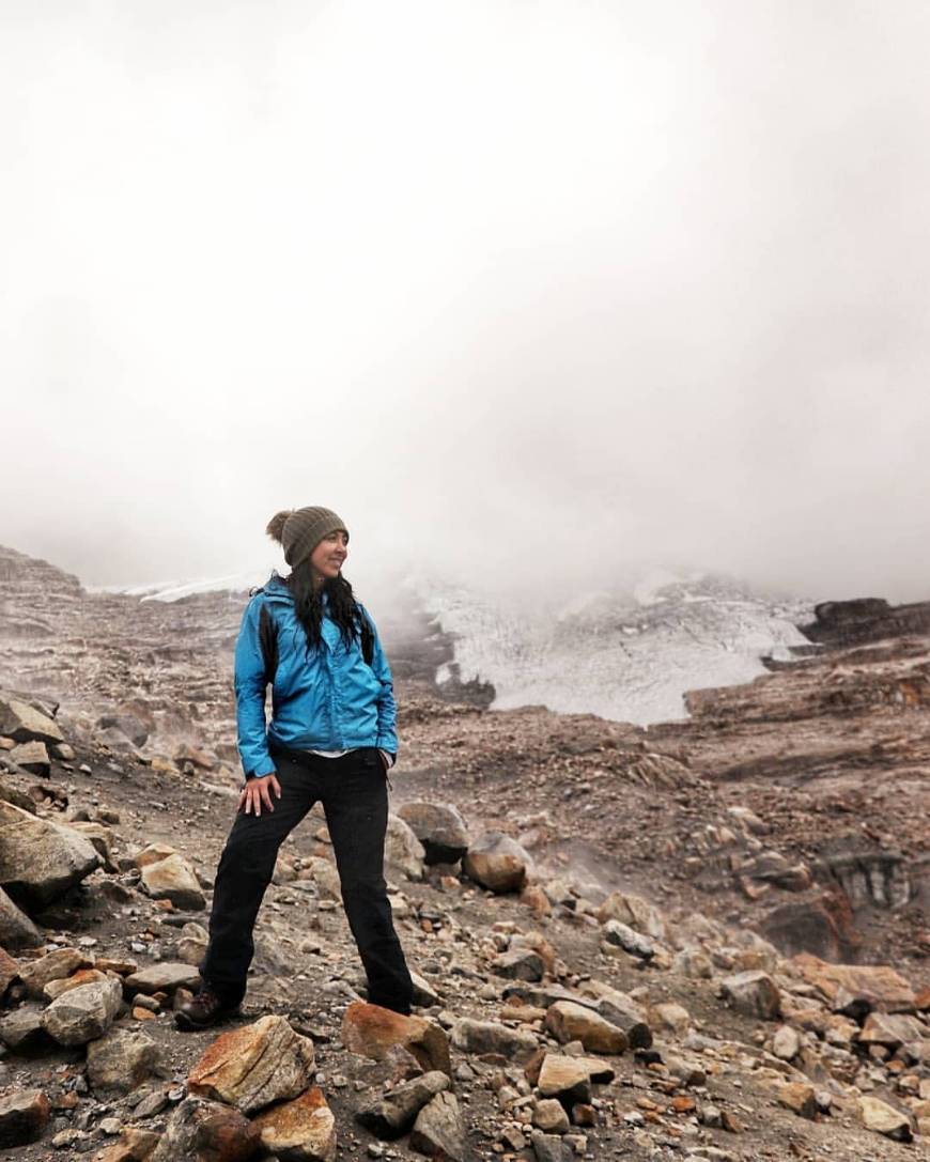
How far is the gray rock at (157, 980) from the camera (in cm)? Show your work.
Edges: (124, 980), (199, 977)
Real span ≈ 37.6 cm
Span in pixels = √((199 − 124)² + (980 − 977)²) = 75 px
Focal length ≈ 780 px
Depth = focal length × real span / span in pixels = 780 × 37.6 / 75 = 391.0 cm
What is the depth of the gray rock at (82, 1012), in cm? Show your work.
Edges: (45, 1032), (122, 987)
Real span ≈ 38.5 cm
Span in pixels = √((122 − 45)² + (1032 − 987)²) = 89 px
Depth = focal length × real span / span in pixels = 780 × 38.5 / 89 = 337.4 cm
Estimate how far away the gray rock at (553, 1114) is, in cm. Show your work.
Edges: (531, 1118), (569, 1118)
Real span ≈ 18.3 cm
Span in pixels = 569 − 531 = 38 px
Depth = focal length × real span / span in pixels = 780 × 18.3 / 38 = 375.6 cm
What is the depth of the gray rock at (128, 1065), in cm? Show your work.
Edges: (85, 1061), (161, 1061)
Real span ≈ 31.9 cm
Span in pixels = 161 − 85 = 76 px
Depth = focal length × real span / span in pixels = 780 × 31.9 / 76 = 327.4 cm
